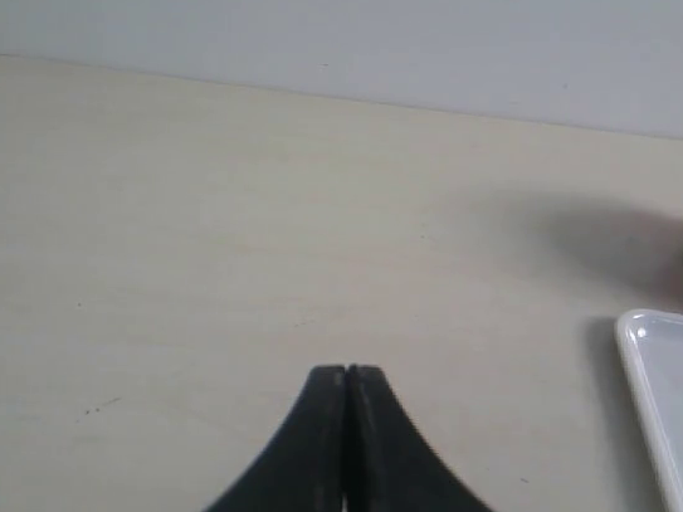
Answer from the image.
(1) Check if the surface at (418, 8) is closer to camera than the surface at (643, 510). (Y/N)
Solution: N.
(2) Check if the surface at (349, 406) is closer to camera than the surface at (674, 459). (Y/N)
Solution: Y.
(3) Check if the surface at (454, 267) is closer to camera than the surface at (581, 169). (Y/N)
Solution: Y.
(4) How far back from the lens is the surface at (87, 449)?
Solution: 299 millimetres.
